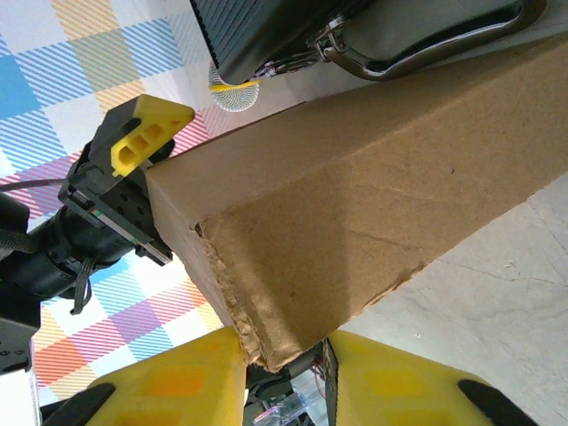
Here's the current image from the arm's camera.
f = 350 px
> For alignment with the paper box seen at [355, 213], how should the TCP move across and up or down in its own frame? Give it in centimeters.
Aligning the claw with the paper box seen at [355, 213] in the gripper's frame takes 1.7 cm to the right and 3.5 cm up.
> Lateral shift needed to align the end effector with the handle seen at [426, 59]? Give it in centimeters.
The off-center distance of the handle seen at [426, 59] from the gripper centerline is 6.7 cm to the right.
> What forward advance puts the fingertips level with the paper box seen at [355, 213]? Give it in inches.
Along the tool axis, the paper box seen at [355, 213] sits beyond the tool tip by 0.3 in.
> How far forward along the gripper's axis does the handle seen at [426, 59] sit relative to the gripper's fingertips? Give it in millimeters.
Looking down the gripper's axis, the fingertips are behind the handle seen at [426, 59] by 111 mm.
